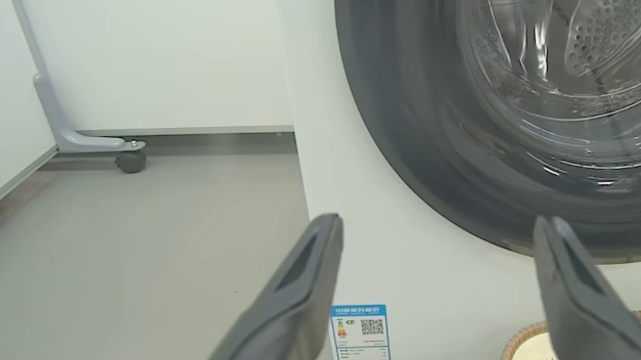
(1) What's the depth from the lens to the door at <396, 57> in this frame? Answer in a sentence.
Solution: The depth is 39.8 centimetres.
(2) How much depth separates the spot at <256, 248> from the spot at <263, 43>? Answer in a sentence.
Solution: The spot at <263, 43> is 17.5 centimetres farther back.
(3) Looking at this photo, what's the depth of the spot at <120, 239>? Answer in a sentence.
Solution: I'd estimate 102.9 centimetres.
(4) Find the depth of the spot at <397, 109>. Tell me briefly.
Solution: Around 41.5 centimetres.
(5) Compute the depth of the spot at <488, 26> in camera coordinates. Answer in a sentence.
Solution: I'd estimate 42.2 centimetres.
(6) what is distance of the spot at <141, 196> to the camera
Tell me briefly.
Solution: Maybe 115.6 centimetres.
